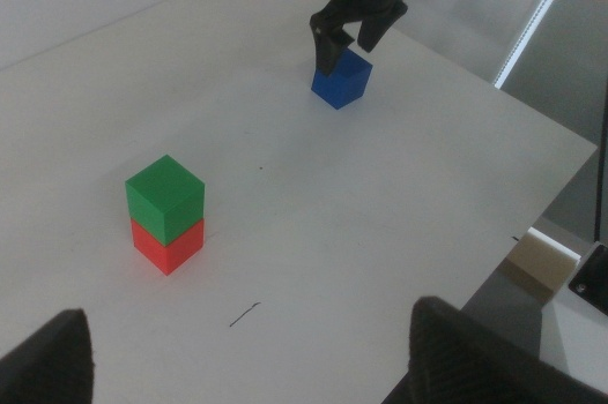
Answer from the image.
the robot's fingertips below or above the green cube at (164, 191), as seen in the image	below
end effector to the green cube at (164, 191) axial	33.1 centimeters
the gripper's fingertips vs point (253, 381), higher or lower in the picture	higher
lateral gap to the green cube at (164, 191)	6.7 centimeters left
